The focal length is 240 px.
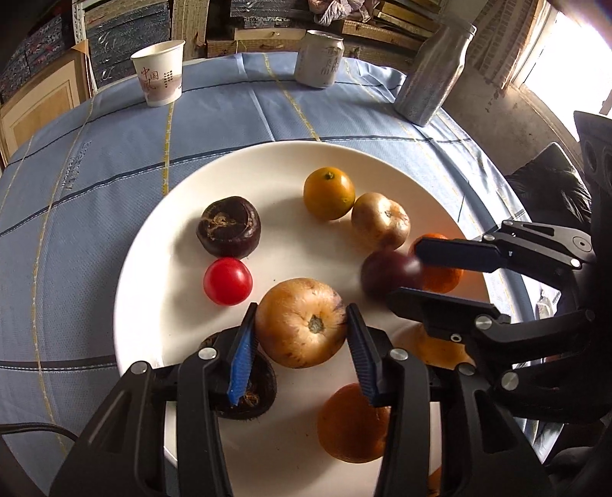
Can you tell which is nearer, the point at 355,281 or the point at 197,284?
the point at 197,284

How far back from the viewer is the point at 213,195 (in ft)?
0.483

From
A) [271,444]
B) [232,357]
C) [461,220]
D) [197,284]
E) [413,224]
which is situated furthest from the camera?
[461,220]

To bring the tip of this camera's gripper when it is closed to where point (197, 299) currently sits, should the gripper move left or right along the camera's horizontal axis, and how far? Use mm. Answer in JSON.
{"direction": "left", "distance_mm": 64}

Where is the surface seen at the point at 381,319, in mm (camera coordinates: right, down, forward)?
(54, 46, 151)

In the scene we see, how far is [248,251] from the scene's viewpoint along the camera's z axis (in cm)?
13.9

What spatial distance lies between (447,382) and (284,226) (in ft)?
0.454

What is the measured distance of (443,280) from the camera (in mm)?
137

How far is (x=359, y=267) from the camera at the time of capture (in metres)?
0.165

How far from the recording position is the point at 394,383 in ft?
0.214

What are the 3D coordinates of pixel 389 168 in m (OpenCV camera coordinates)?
(0.074, -0.071, 0.182)

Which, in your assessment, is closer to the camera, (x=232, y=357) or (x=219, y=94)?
(x=232, y=357)

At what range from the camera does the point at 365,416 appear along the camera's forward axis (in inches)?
3.26

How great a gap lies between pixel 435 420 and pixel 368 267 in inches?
4.87

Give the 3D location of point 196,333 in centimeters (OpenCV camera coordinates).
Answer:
(-6.2, 4.8, 12.2)

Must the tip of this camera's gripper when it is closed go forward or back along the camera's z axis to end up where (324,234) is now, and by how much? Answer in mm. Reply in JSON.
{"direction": "forward", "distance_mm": 40}

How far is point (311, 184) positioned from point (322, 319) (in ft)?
0.295

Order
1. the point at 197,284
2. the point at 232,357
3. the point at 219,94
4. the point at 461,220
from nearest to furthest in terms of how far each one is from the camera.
the point at 232,357 → the point at 197,284 → the point at 461,220 → the point at 219,94

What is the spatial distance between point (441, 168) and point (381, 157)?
0.342 feet

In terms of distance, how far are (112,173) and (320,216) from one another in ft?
0.692

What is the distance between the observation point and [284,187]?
0.577 feet

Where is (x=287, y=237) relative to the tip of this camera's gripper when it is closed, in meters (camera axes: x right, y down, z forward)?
(-0.010, -0.045, 0.033)

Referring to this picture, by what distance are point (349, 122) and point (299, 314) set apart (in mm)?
259

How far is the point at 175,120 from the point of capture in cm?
21.6

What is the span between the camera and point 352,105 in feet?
0.951

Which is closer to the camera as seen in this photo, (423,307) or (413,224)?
(423,307)

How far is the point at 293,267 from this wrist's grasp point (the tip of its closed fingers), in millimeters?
35
